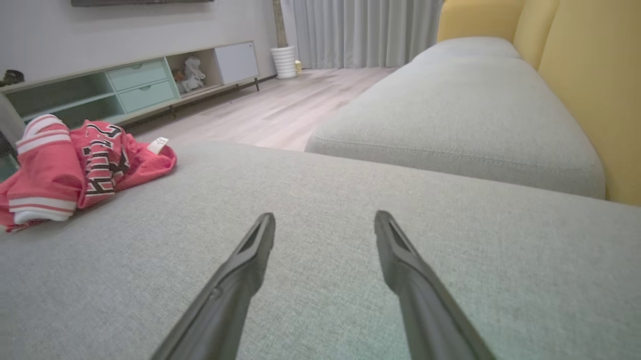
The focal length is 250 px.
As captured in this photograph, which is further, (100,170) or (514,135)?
(514,135)

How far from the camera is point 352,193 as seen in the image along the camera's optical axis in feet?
0.895

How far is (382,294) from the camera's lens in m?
0.165

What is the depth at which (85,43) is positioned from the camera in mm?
1710

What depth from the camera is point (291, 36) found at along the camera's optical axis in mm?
3630

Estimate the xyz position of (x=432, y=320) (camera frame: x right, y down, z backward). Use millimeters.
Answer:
(28, 30, -61)

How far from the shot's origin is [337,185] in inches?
11.44

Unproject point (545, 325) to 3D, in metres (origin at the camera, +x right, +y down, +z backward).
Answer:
(0.129, 0.073, -0.136)

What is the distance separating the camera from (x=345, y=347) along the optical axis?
140mm

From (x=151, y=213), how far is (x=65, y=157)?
143mm

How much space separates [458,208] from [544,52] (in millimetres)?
1292

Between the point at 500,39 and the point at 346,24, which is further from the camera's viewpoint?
the point at 346,24

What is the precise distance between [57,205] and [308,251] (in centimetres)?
31.3

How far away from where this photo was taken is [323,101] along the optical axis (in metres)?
2.140

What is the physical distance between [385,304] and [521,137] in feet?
1.408

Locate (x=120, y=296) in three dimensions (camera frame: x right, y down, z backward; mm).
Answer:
(-159, 77, -191)

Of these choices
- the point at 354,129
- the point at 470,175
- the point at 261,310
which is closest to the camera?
the point at 261,310

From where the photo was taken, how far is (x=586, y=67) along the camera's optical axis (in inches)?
22.21

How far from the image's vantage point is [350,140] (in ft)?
1.705

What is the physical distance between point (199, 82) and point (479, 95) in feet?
8.353

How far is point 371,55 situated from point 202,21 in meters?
2.153

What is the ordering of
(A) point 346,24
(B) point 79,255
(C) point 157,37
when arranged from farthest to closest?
1. (A) point 346,24
2. (C) point 157,37
3. (B) point 79,255

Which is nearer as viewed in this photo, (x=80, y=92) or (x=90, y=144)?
(x=90, y=144)
